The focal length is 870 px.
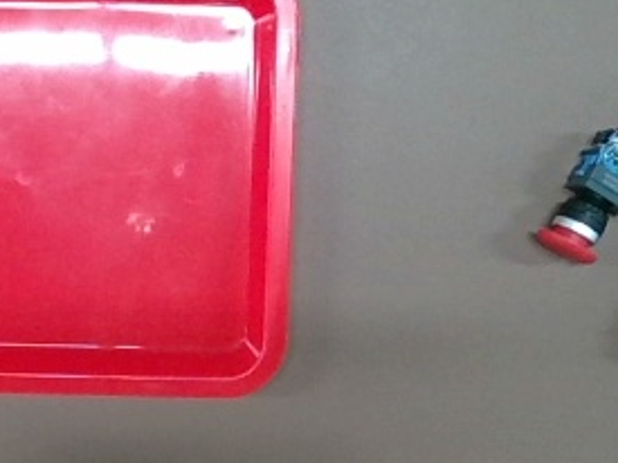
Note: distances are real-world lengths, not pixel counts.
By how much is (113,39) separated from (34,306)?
0.174m

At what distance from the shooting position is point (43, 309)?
0.543m

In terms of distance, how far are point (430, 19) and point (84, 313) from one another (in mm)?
281

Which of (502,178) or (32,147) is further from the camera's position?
(502,178)

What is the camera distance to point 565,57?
57.4 centimetres

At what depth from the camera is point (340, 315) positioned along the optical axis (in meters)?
0.569

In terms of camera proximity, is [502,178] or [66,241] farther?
[502,178]

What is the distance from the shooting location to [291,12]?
0.523 m

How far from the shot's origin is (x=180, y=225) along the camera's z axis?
0.550 meters

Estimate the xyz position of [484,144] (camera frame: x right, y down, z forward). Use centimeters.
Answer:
(10.7, -5.2, 57.2)

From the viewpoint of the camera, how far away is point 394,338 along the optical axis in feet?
1.887

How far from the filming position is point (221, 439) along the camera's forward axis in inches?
22.26

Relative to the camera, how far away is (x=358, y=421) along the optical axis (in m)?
0.577

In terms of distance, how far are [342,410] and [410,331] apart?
6.8 cm

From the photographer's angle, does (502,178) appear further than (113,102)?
Yes

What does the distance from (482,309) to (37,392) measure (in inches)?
11.42

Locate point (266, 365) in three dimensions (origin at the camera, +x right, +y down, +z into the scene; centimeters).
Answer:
(-2.7, 8.3, 53.7)

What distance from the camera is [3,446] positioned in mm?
546

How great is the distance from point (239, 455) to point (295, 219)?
0.160 m

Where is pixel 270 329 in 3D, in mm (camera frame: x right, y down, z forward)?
(-24, 61, 536)

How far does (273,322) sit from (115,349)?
105 mm
